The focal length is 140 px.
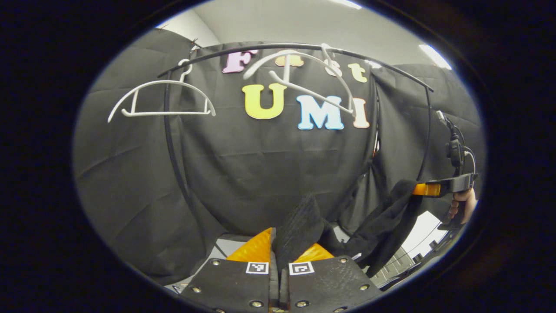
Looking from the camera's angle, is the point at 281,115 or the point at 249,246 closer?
the point at 249,246

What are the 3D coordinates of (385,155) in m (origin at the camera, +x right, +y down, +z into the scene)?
(0.987, -0.024, 0.986)

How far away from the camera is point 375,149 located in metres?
1.127

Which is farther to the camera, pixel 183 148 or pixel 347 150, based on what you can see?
pixel 347 150

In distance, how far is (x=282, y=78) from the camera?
927 mm

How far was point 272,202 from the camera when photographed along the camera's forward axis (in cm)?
107.0

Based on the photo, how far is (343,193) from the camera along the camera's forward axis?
1.114m

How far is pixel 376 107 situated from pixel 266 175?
125.5 cm

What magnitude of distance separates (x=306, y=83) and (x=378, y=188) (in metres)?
1.238

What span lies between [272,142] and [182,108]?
80.3cm

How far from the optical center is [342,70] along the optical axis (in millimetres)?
910

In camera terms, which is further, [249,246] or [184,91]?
[184,91]

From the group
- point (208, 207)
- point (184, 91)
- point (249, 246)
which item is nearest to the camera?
point (249, 246)

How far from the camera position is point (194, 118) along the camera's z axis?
873mm

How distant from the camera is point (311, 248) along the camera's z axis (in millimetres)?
86

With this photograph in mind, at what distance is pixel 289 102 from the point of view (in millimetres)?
954

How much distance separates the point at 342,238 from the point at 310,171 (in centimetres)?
87.3

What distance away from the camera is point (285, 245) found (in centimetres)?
8.2

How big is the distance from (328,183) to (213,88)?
1.287m

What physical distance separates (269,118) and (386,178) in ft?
3.842

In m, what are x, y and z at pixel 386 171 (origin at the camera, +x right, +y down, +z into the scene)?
(0.986, 0.141, 0.966)

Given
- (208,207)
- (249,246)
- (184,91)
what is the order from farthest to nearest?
(208,207) > (184,91) > (249,246)

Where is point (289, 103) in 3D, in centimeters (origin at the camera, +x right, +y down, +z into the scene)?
(8.6, -46.4, 95.6)
